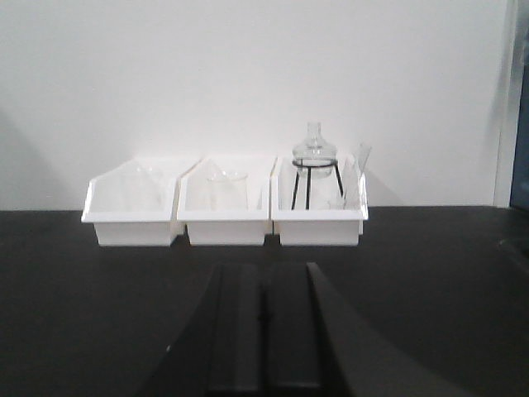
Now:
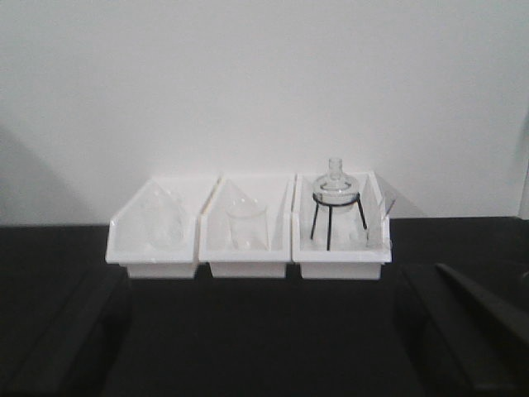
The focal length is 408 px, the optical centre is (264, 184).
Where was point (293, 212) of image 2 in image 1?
[272, 175]
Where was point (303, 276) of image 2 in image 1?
[282, 243]
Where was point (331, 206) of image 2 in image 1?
[309, 167]
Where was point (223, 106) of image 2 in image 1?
[209, 86]
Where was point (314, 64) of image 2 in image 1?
[297, 47]
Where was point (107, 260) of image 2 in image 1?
[82, 220]
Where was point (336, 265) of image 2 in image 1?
[315, 226]
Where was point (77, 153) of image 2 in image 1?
[61, 131]
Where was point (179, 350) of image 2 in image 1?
[150, 293]
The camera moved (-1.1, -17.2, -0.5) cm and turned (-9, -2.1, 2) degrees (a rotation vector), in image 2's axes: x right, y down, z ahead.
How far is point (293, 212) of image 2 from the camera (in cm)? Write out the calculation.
Same point in image 1: (272, 175)
Lens distortion: small
Without the rotation = (272, 175) rotated by (9, 2.1, -2) degrees = (286, 110)
Parallax in y = 110 - 212 = -102 px
Pixels from centre = 110 - 184 = -74 px
Depth = (focal length × move down - pixels from centre × move ahead) / parallax = (408 × (-17.2) - (-74) × (-0.5)) / (-102) = (-7017.6 - 37) / (-102) = -7054.6 / (-102) = 69.2 cm
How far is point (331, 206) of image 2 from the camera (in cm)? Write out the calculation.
Same point in image 1: (309, 167)
Lens distortion: small
Without the rotation = (309, 167) rotated by (9, 2.1, -2) degrees = (323, 100)
Parallax in y = 100 - 206 = -106 px
Pixels from centre = 100 - 184 = -84 px
Depth = (focal length × move down - pixels from centre × move ahead) / parallax = (408 × (-17.2) - (-84) × (-0.5)) / (-106) = (-7017.6 - 42) / (-106) = -7059.6 / (-106) = 66.6 cm
